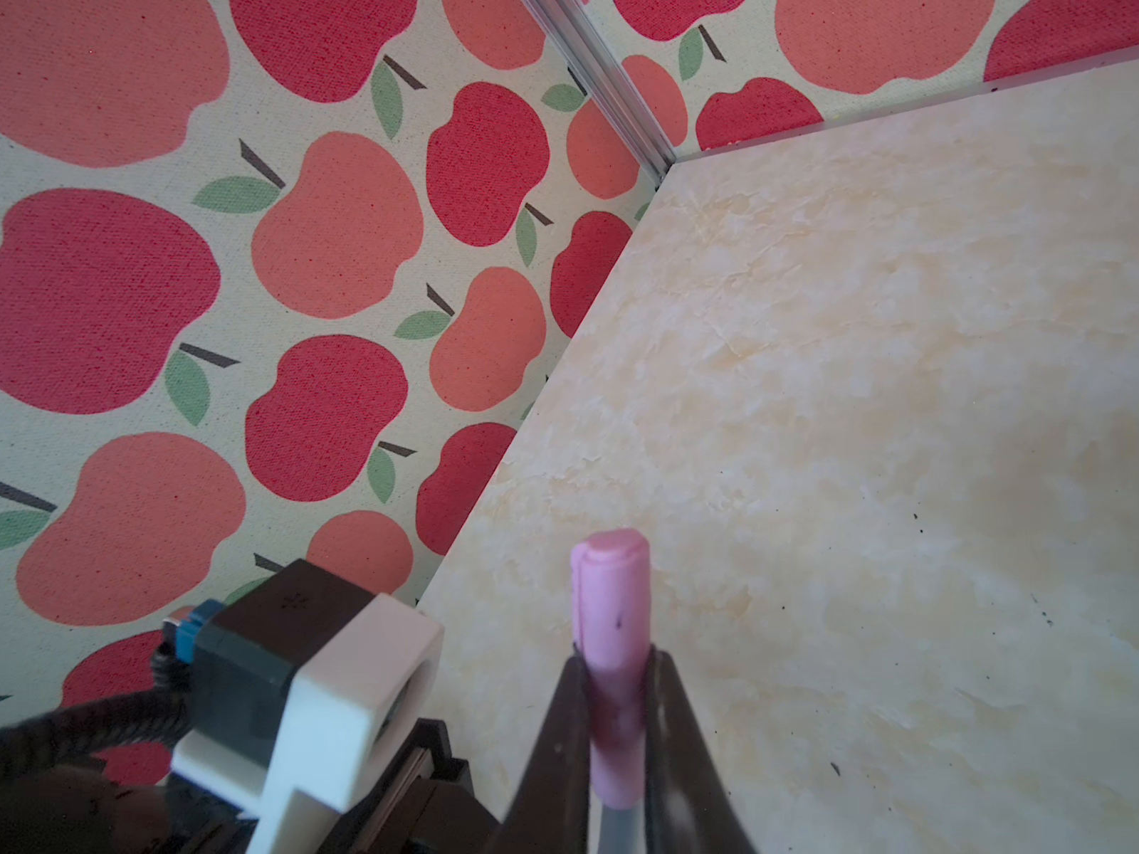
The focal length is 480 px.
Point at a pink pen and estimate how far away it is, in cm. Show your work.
Position in the image: (611, 561)
Edges: (610, 532), (614, 808)
Size in pixels = sqrt((614 - 610)^2 + (808 - 532)^2) = 276 px
Real size: about 5.1 cm
Distance = focal length * real size / size in pixels = 480 * 5.1 / 276 = 8.9 cm
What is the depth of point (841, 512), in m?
0.314
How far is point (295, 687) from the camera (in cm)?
10.2
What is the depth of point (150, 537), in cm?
46.9
